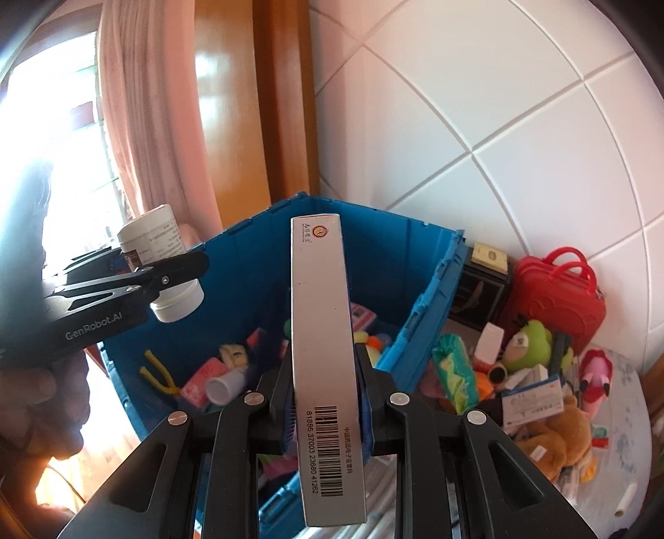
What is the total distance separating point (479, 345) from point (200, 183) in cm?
128.2

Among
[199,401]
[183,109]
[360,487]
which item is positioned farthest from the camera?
[183,109]

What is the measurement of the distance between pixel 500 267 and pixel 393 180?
369mm

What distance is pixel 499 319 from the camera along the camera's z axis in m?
0.537

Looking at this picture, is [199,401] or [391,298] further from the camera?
[391,298]

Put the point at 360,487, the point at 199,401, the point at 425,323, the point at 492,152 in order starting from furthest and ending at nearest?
the point at 492,152 → the point at 199,401 → the point at 425,323 → the point at 360,487

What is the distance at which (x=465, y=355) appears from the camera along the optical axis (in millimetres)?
406

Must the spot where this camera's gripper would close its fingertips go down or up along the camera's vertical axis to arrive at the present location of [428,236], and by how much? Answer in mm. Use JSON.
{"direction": "up", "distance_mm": 130}

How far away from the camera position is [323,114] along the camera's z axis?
2.093ft

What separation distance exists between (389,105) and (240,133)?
1.420 ft

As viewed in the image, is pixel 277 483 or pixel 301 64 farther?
pixel 301 64

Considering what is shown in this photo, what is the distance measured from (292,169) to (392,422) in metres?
0.726

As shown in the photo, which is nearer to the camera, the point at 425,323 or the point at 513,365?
the point at 425,323

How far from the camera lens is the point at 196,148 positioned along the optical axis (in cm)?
98.1

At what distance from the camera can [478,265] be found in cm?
54.6

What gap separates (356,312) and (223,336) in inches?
12.52

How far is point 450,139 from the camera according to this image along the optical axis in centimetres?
50.9

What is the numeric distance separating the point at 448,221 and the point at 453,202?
60 mm

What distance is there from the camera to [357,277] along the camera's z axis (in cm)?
64.0

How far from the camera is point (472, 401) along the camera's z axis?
0.368 m

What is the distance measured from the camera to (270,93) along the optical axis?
1.845 feet

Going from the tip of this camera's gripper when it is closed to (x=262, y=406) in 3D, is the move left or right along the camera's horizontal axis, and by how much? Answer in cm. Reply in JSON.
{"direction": "left", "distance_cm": 2.1}

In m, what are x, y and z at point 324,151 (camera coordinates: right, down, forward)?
(0.004, -0.399, 0.710)

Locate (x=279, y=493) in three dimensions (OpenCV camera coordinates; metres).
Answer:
(-0.032, 0.154, 0.141)

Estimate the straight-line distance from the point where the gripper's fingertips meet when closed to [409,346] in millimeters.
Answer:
153

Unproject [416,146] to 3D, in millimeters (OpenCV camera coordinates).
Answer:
(240, -353, 567)

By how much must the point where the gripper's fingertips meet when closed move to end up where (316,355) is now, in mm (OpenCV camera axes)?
(-4, -9, -33)
